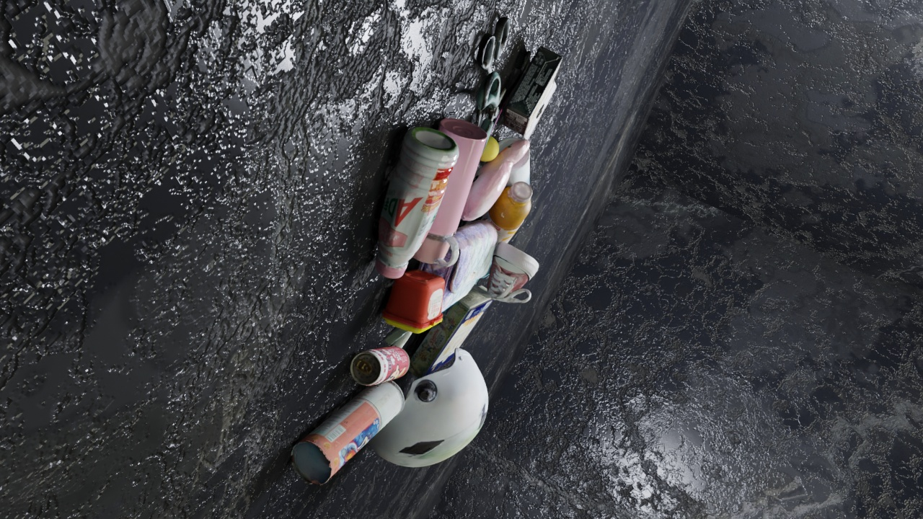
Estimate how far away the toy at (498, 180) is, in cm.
106.8
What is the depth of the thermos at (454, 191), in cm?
89.8
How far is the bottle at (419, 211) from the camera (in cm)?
82.0
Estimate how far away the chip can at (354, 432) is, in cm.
101.3
